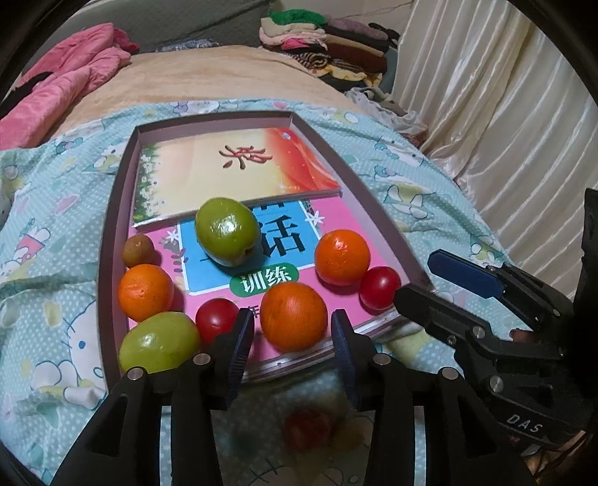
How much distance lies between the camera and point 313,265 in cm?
17.8

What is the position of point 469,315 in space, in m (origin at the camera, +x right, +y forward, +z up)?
(0.078, 0.081, -0.032)

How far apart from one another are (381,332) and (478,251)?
27.1cm

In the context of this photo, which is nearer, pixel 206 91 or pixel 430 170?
pixel 430 170

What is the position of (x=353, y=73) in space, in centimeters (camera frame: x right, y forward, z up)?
(37.9, 125.7, 117.7)

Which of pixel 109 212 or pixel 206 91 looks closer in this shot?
pixel 109 212

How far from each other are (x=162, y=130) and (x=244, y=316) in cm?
26.6

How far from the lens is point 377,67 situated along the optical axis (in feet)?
4.157

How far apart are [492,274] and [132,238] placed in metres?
0.243

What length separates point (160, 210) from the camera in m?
0.168

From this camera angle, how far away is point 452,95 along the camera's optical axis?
0.965 metres

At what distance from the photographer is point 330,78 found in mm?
1226

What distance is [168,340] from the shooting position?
0.294 feet

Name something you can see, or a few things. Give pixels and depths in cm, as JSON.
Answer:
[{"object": "tray", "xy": [112, 232], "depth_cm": 13.3}, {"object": "orange", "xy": [294, 322], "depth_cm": 10.5}, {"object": "pink book", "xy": [337, 221], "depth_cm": 21.6}]

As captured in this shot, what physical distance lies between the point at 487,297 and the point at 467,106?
1.445 metres

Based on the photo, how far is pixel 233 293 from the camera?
150mm

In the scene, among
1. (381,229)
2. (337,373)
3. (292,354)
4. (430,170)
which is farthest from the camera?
(430,170)

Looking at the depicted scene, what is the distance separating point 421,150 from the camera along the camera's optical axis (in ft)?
4.057
